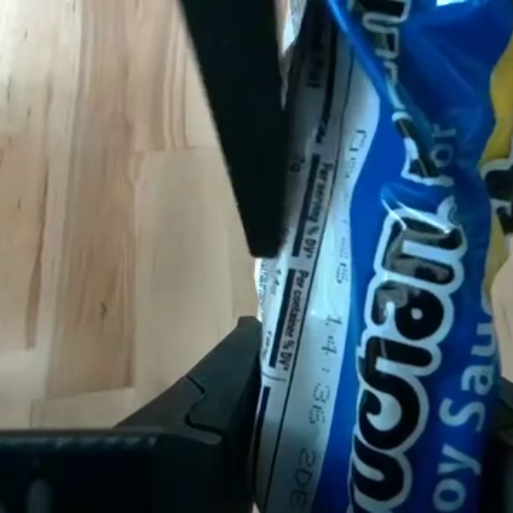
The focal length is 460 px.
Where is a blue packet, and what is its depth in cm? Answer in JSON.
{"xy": [413, 80], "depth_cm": 5.3}
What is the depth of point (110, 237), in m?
0.22
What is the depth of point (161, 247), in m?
0.22
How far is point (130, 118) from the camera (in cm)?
24.8
